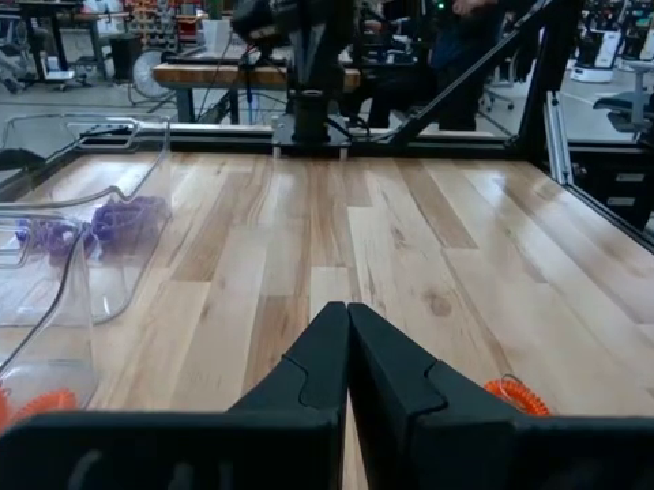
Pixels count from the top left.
Which has more distance from the camera: pixel [181, 151] or pixel [40, 237]?
Pixel [181, 151].

what is the distance from camera to pixel [8, 45] minus the distance to pixel [418, 355]
Roughly is fine.
345 centimetres.

Estimate depth: pixel [47, 213]. Roughly is fine.
26 centimetres.

